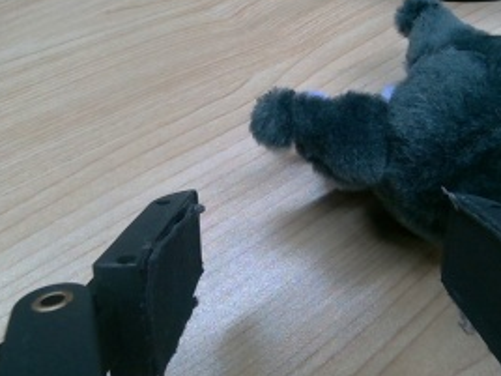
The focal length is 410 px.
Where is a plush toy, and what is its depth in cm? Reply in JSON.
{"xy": [475, 130], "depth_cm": 9.8}
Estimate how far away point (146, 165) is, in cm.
15.8
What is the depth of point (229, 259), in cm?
13.4
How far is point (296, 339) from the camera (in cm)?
11.9
